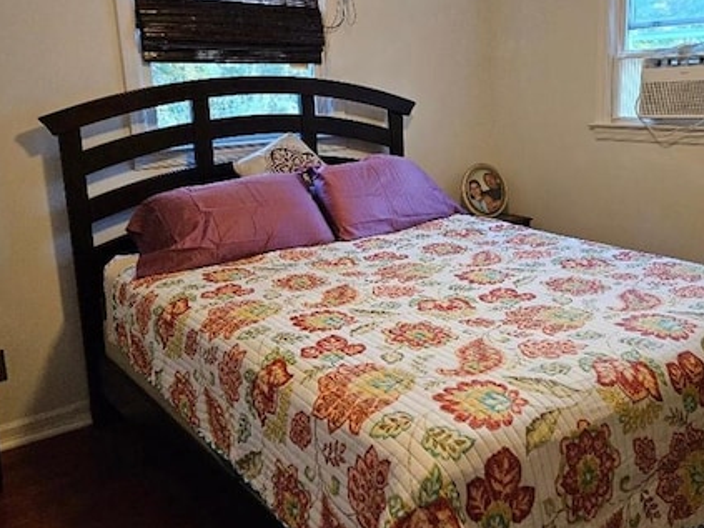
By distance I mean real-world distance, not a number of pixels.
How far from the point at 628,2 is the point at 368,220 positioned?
1.68 m

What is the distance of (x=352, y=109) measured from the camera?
344 cm

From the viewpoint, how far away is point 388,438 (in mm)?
1293

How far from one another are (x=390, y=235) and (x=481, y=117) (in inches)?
56.1

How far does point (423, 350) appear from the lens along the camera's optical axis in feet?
5.38

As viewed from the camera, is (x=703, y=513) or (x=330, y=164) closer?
(x=703, y=513)

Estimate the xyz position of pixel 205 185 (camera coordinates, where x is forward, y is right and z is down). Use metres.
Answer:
(2.75, -0.58, -0.32)

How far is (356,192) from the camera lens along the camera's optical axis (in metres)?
2.90

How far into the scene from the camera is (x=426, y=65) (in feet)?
11.9

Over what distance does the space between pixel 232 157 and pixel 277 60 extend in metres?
0.50

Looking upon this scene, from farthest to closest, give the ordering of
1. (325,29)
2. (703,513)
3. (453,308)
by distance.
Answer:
(325,29)
(453,308)
(703,513)

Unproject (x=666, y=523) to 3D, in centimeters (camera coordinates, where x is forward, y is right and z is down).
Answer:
(151, 71, 58)

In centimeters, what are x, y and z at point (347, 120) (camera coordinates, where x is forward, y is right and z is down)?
(335, -2, -72)

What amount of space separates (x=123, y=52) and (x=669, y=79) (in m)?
2.37

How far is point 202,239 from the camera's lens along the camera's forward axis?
2512mm

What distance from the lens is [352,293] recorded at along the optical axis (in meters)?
2.12

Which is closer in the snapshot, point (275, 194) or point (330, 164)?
point (275, 194)

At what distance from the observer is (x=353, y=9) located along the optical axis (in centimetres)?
332

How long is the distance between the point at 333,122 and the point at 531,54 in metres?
1.21

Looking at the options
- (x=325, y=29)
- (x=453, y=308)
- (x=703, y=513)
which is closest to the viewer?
(x=703, y=513)

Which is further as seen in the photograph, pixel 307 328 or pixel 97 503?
pixel 97 503

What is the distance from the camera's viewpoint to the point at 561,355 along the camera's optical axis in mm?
1553

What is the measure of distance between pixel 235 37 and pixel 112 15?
509 mm
